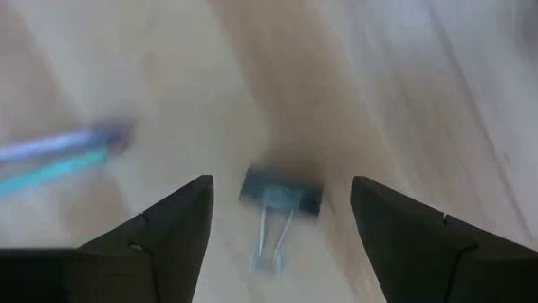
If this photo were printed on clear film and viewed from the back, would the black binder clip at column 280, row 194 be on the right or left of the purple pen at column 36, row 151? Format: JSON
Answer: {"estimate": "left"}
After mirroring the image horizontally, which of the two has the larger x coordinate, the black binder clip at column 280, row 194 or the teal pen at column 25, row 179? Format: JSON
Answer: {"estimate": "the teal pen"}
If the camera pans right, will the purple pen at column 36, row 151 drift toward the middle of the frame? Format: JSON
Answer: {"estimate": "no"}
